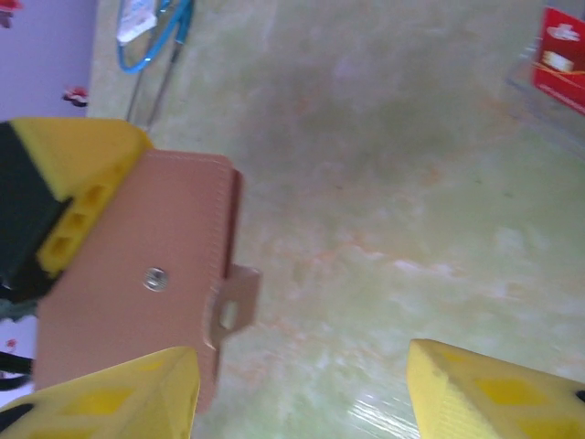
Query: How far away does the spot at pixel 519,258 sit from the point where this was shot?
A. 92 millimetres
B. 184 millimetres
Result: B
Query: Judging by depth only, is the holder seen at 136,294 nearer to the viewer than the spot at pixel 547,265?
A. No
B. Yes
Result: B
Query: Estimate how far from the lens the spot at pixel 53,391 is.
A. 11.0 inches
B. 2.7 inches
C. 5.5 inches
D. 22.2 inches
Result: B
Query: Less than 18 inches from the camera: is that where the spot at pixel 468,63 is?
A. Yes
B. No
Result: A
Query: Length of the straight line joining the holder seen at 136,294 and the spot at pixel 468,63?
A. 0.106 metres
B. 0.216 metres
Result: B
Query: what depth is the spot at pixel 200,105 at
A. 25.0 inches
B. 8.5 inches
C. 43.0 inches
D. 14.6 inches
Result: D
